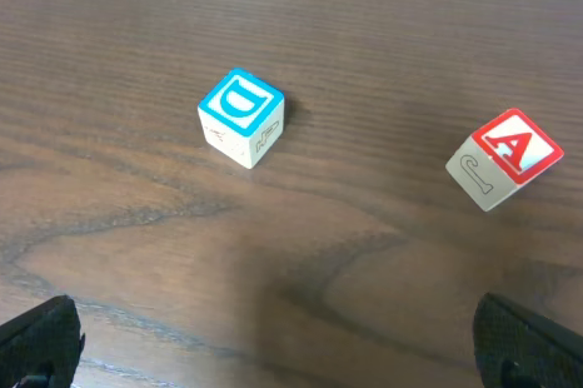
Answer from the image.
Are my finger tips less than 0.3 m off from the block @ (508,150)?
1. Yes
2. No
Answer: 1
